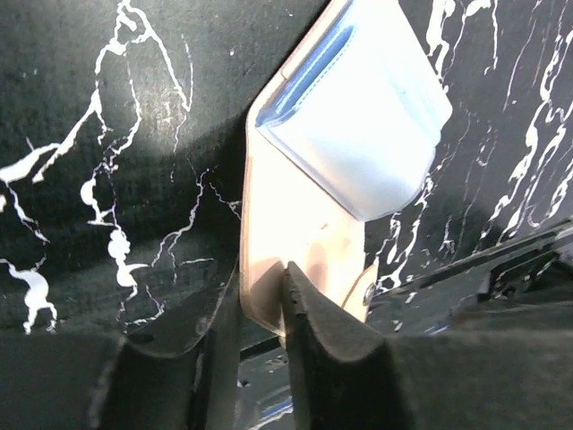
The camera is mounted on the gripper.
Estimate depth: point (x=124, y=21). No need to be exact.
12 cm from the camera.
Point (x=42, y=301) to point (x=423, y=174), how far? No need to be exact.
About 19 cm, straight-line.
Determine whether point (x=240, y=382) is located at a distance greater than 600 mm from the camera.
No
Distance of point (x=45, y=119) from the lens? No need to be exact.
Close to 12 cm.
